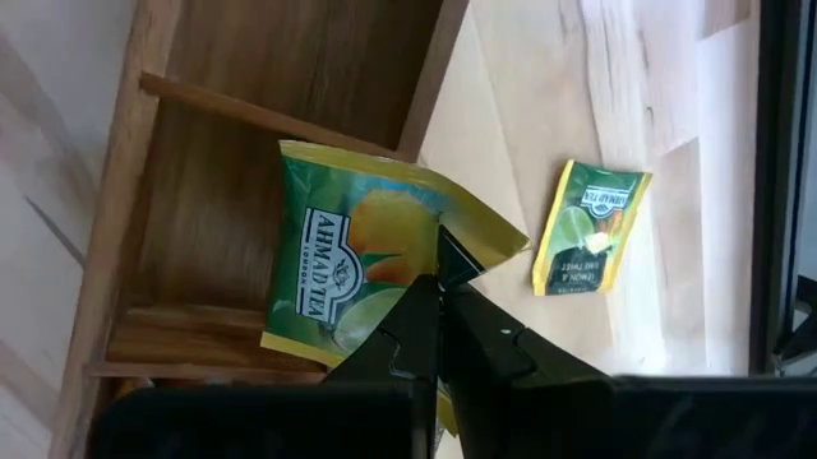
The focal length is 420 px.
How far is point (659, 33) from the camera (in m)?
0.21
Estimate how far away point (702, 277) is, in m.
0.29
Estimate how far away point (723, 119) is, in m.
0.25
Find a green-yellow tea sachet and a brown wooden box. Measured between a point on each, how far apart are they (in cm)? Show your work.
Green-yellow tea sachet: pixel (600, 195), depth ≈ 22.3 cm
Brown wooden box: pixel (253, 72), depth ≈ 14.0 cm
Difference in the image plane ≈ 16.0 cm
Depth difference = 22.3 - 14.0 = 8.3 cm
Straight-line distance = √(difference in the image plane² + depth difference²) = √(16.0² + 8.3²) = 18.0 cm
